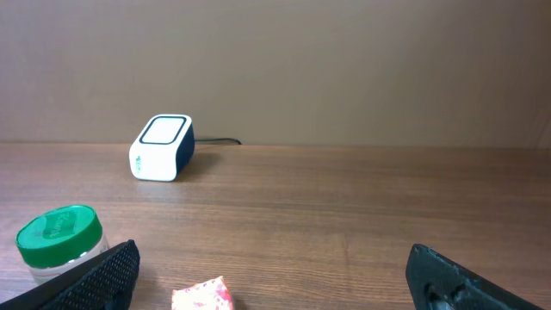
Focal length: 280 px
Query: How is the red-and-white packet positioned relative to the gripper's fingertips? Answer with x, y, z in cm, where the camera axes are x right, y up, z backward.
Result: [-6.0, -9.6, -16.1]
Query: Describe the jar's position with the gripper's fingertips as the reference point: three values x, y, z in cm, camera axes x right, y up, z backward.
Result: [-19.2, -4.4, -15.6]
